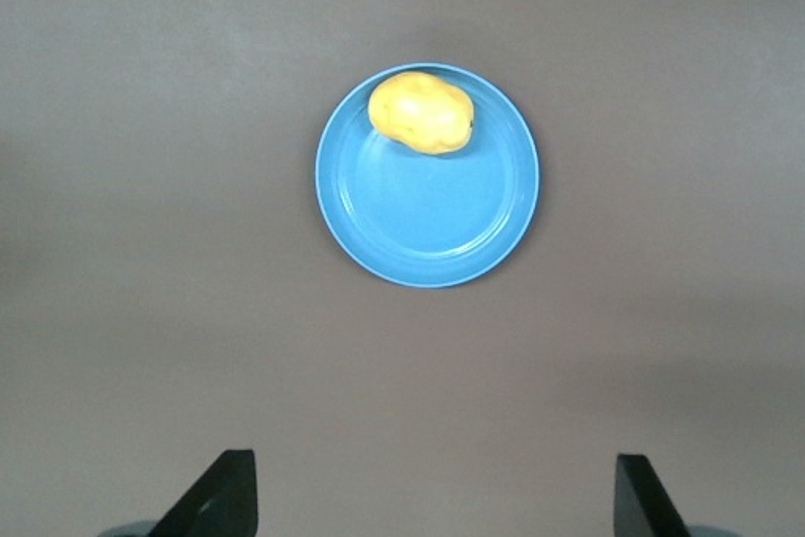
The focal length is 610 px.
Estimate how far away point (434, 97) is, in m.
0.503
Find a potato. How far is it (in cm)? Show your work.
Position in the image: (423, 114)
Edges: (375, 89), (471, 134)
Span in pixels = sqrt((471 - 375)^2 + (134 - 89)^2) = 106 px
Real span: about 8.8 cm
Depth = focal length * real span / span in pixels = 610 * 8.8 / 106 = 50.6 cm
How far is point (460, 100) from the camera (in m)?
0.510
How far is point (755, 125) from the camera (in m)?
0.558
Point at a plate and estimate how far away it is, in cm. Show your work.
Position in the image: (449, 218)
Edges: (314, 176), (539, 176)
Span in pixels = 539 - 314 = 225 px
Real span: about 20.2 cm
Depth = focal length * real span / span in pixels = 610 * 20.2 / 225 = 54.8 cm
